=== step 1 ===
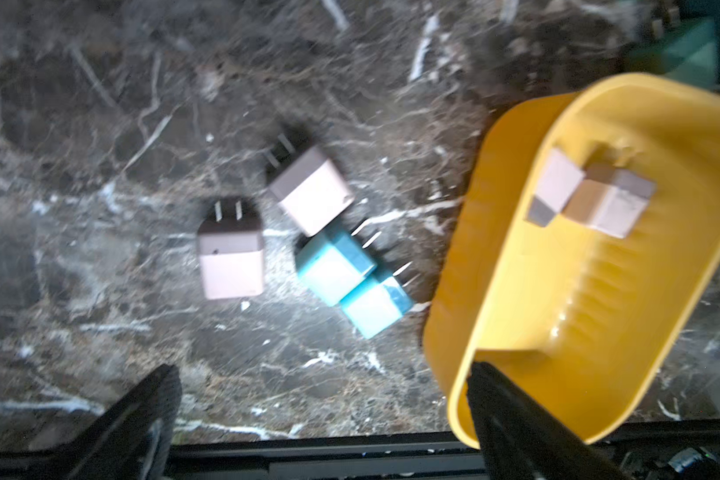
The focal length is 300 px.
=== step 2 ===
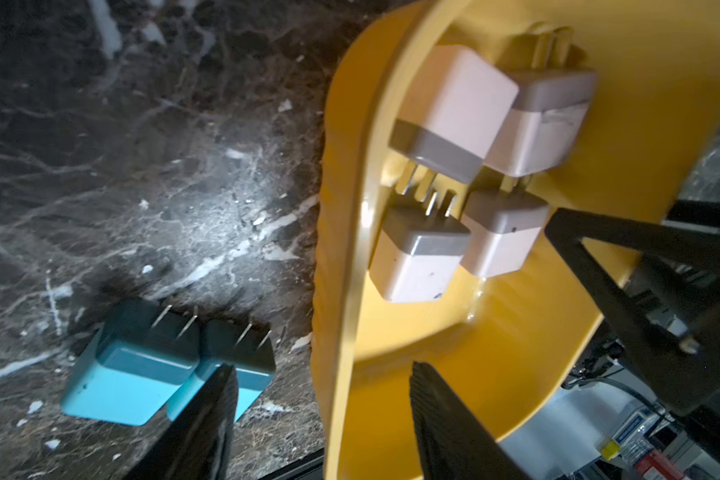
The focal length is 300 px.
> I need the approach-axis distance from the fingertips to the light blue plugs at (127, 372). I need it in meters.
0.020 m
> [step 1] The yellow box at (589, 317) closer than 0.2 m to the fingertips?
no
